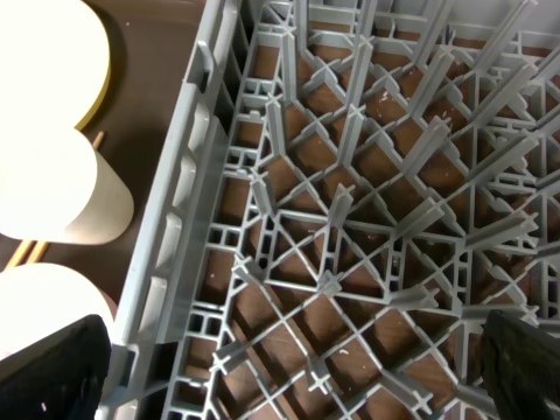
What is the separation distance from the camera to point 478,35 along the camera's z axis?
1.123 feet

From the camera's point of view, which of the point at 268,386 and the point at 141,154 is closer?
the point at 268,386

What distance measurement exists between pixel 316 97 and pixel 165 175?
172 millimetres

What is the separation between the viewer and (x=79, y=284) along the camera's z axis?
10.27 inches

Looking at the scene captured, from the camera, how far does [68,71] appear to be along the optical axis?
0.357 metres

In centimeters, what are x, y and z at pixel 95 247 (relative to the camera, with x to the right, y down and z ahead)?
(-15.2, 3.1, 31.4)

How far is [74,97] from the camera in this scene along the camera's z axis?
0.349 meters

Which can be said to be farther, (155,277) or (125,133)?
(125,133)

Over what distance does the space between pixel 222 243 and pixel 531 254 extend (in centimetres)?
23.4

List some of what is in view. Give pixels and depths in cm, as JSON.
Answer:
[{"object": "rack", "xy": [384, 210], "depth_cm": 29.7}]

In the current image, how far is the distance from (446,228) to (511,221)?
67 mm

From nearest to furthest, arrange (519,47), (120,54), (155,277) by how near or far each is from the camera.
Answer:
1. (155,277)
2. (519,47)
3. (120,54)

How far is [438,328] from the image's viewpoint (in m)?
0.278

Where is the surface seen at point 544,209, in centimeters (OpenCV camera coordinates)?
(20.5, 0.0, 28.8)

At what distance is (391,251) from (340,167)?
3.17 inches

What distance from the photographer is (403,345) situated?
11.03 inches

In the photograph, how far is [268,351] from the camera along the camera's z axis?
11.20 inches

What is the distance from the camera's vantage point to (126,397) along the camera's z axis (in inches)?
8.26
